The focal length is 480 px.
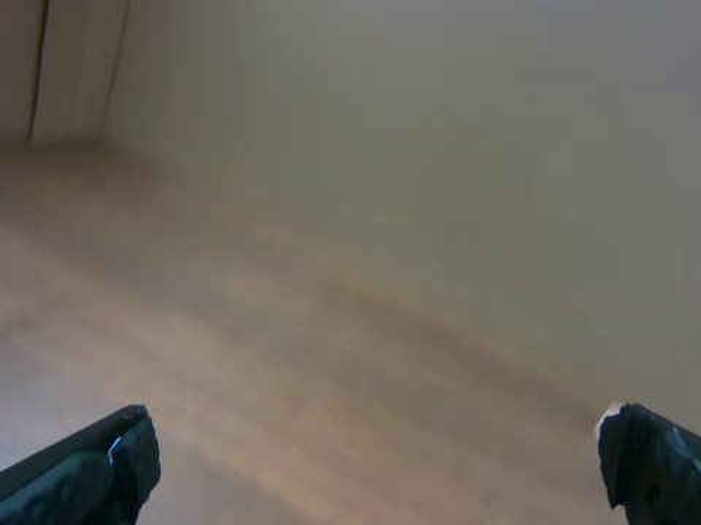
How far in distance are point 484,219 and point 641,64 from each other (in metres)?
0.240

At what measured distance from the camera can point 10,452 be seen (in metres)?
0.276

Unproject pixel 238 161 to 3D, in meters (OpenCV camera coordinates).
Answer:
(-0.154, -0.142, 0.675)

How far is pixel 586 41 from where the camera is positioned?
497mm

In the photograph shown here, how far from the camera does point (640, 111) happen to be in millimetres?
500

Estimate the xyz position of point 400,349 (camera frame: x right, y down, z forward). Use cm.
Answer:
(5.6, 9.6, 52.3)

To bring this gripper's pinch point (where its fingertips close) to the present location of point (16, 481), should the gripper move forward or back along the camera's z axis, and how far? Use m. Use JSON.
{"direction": "back", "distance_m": 0.027}

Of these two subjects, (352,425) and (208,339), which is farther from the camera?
(208,339)

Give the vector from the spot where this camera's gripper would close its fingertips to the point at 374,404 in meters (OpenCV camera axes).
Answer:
(0.016, 0.094, 0.330)

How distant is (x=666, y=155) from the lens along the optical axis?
1.655 feet

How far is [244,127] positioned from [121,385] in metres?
0.414

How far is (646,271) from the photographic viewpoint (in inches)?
21.64

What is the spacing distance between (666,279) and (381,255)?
14.07 inches

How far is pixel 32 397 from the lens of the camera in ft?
1.016

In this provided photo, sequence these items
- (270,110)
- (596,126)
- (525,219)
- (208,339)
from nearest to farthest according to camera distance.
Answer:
(208,339) → (596,126) → (525,219) → (270,110)

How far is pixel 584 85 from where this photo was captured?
51.0cm

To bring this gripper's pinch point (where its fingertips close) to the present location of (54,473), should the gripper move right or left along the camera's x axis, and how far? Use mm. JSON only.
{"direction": "left", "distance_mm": 49}

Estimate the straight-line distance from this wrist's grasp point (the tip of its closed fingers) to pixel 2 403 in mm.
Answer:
302

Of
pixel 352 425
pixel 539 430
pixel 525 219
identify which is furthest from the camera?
pixel 525 219

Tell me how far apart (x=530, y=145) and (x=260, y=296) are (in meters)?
0.356

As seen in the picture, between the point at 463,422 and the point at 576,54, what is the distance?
16.24 inches

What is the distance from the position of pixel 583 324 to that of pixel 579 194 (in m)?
0.172

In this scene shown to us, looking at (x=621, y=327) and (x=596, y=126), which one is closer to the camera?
(x=596, y=126)

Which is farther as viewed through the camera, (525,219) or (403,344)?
(525,219)

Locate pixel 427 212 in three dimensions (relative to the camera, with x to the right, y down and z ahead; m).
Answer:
(0.100, -0.065, 0.612)

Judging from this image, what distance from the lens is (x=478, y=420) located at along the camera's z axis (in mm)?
459

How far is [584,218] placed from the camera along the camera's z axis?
0.553 metres
